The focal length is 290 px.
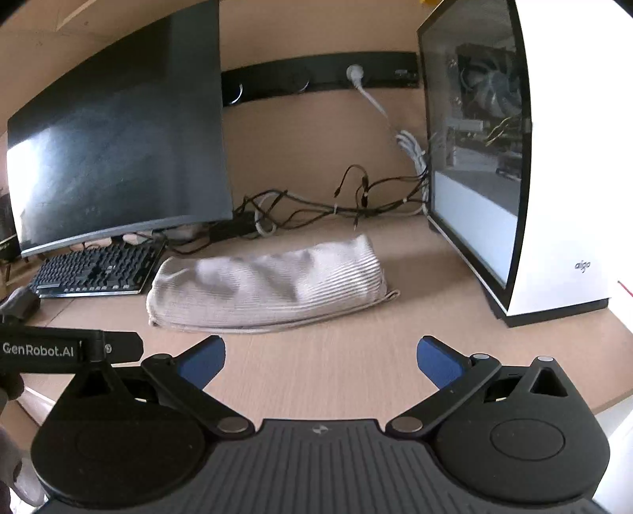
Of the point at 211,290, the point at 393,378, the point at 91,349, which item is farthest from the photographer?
the point at 211,290

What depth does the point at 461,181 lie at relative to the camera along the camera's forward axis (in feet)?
1.365

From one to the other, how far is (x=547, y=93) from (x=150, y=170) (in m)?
0.574

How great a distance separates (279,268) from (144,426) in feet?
1.058

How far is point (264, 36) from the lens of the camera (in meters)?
0.489

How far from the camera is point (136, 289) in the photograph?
0.432 meters

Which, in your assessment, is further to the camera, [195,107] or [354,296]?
[195,107]

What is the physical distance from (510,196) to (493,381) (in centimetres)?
26.6

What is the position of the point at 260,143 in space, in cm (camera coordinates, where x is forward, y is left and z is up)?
(60.3, 13.2, 27.3)

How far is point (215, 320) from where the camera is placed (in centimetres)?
32.8

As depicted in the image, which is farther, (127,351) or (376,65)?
(376,65)

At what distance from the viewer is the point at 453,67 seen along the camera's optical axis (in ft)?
1.124

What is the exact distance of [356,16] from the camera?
461 mm

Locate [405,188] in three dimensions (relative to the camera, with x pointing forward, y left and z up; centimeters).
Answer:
(62.4, -18.8, 17.6)

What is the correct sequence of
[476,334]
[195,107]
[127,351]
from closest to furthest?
1. [127,351]
2. [476,334]
3. [195,107]

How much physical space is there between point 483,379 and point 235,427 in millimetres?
66

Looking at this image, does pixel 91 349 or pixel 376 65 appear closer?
pixel 91 349

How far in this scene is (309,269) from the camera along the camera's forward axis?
36.1cm

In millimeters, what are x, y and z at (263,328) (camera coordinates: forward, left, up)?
(335, 66, -70)

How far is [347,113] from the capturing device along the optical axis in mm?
569

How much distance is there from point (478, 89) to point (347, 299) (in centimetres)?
32.1

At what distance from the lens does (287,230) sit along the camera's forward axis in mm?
637

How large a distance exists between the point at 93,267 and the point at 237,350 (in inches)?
16.13
